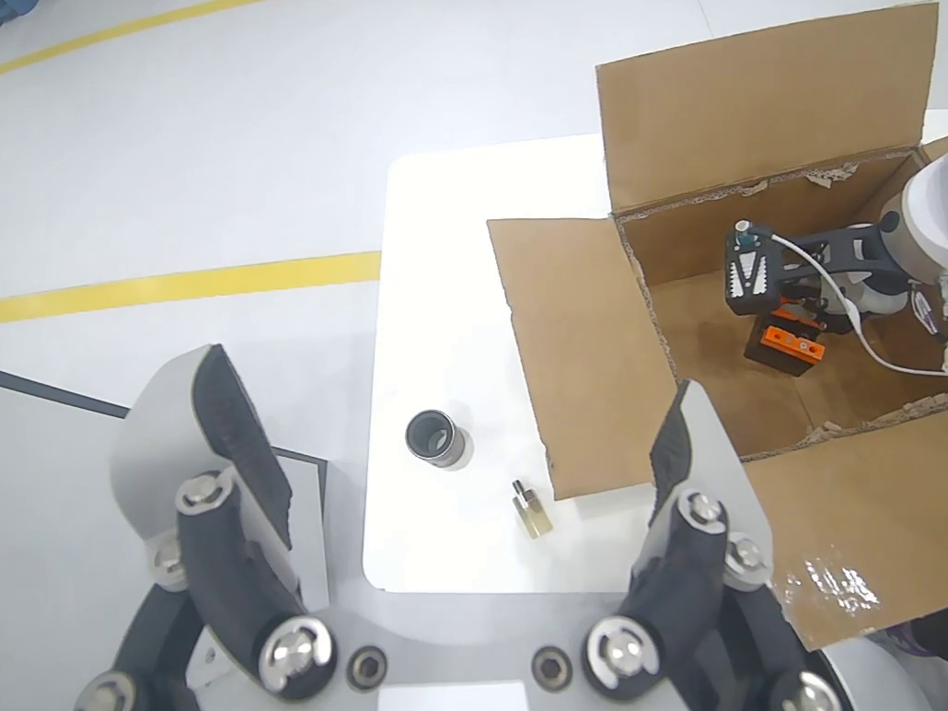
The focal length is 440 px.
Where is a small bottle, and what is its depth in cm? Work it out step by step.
Pixel: (527, 505)
Endpoints: (514, 481), (543, 533)
Apparent span = √((543 - 514)² + (533 - 481)²) = 60 px
True span ≈ 6.2 cm
Distance = focal length · true span / apparent span = 440 · 6.2 / 60 = 45.5 cm
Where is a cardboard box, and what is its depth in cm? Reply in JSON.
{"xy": [895, 515], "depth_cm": 28.1}
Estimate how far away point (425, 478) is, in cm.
50.0
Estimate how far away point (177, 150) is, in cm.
158.5
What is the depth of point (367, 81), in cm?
159.8
